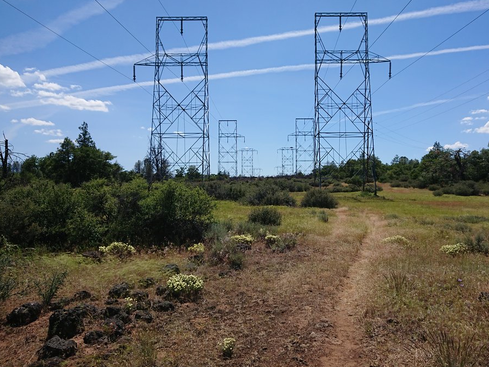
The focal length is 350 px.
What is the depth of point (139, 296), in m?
6.95
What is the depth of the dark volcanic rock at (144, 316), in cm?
601.8
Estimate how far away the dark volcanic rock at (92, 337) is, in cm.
524.2
